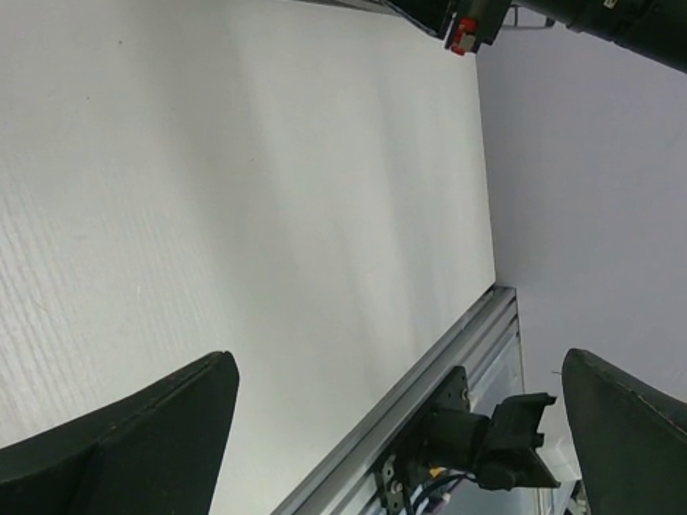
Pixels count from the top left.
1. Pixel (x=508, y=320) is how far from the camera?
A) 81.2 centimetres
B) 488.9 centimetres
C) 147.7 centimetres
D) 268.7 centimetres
A) 81.2 centimetres
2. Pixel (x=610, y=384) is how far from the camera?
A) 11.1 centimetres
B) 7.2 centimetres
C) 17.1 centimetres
A) 11.1 centimetres
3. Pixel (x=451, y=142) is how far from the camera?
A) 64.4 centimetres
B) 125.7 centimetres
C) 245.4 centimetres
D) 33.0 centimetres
A) 64.4 centimetres
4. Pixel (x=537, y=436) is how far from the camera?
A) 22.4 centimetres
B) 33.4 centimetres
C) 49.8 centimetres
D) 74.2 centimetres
C) 49.8 centimetres
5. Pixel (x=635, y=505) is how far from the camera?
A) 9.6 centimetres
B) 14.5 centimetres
A) 9.6 centimetres
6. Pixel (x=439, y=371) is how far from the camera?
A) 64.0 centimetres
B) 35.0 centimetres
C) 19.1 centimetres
A) 64.0 centimetres
